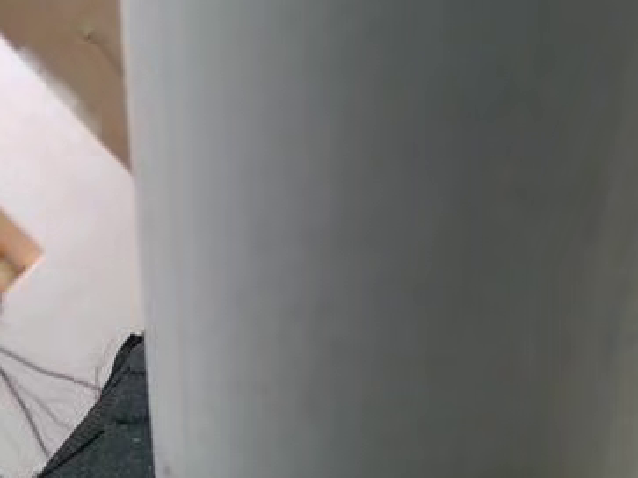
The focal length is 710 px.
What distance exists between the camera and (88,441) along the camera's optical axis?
71mm

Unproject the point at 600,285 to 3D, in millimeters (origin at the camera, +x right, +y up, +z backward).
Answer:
(19, -3, -49)

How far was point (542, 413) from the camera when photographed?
2.06 inches

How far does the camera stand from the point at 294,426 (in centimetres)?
5.2

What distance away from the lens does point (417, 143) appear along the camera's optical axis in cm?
4.4

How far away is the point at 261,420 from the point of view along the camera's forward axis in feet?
0.173

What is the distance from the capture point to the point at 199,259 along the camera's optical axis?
0.167 ft

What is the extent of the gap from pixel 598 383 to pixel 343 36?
3.1 cm

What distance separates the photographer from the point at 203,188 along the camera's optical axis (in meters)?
0.049

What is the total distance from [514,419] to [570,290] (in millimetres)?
10

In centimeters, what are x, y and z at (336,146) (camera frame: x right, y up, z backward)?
(0.1, 0.6, -4.4)

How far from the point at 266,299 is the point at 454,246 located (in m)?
0.013

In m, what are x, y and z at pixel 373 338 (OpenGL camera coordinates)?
(0.004, -0.007, -0.049)

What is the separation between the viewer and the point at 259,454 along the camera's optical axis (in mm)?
54

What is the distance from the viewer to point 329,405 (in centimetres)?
5.1
